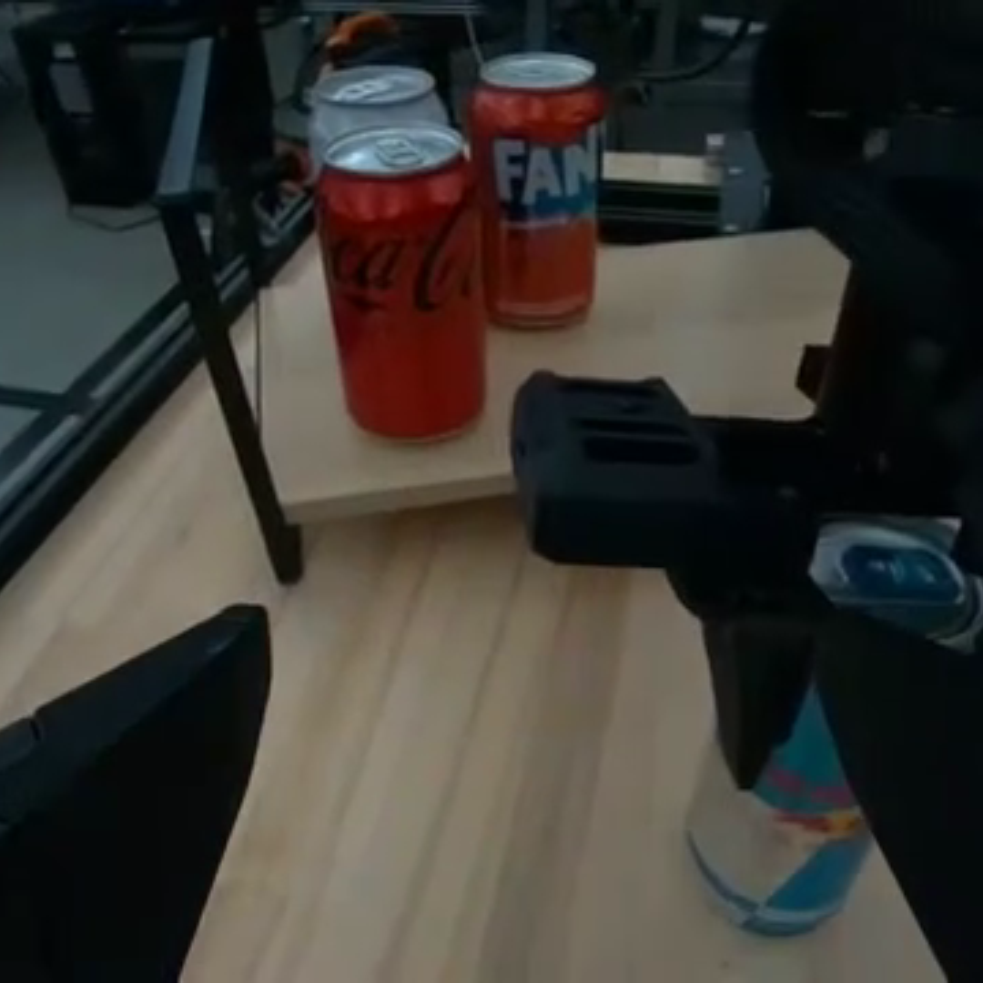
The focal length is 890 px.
If a strip of tape covers one side edge of the picture far enough to hide the red cola can at (397, 178) but not the blue can at (779, 842), which edge is it on: left or right? -> left
If rows were numbered upward starting from the bottom edge, which of the silver can at (367, 96) or the blue can at (779, 842) would be in a higher-numbered row? -> the silver can
To touch the blue can at (779, 842), would the camera have to travel farther than the silver can at (367, 96) is from it? -> no
If the photo is trimmed a little at a time from the top, which of the silver can at (367, 96) or the blue can at (779, 842) gets cut off first? -> the silver can
From the camera's view, the space between the blue can at (779, 842) and the red cola can at (397, 178) lies on which side of the blue can at (779, 842), right or left? -> left
Would the silver can at (367, 96) need a longer hook than the blue can at (779, 842) to pull it in to the camera? -> yes
